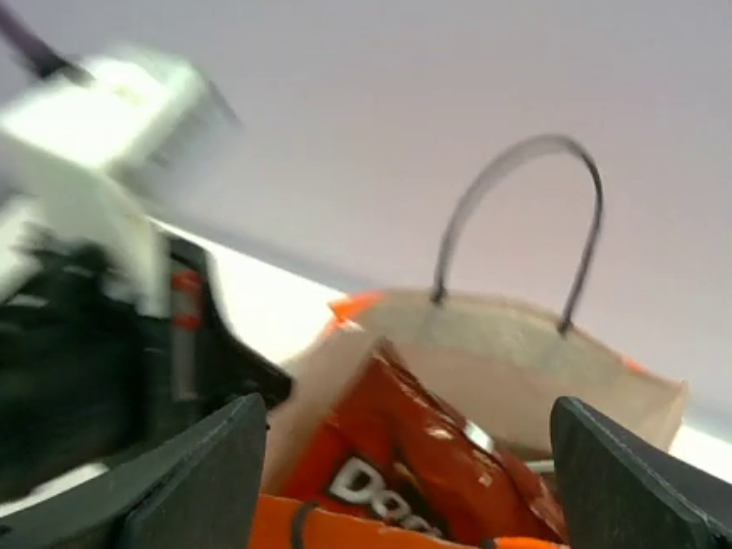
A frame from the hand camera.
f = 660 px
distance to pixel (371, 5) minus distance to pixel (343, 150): -4 inches
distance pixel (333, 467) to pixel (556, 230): 11 inches
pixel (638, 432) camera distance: 14 inches
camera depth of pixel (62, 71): 8 inches
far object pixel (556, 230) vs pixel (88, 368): pixel (556, 230)
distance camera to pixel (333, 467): 15 inches
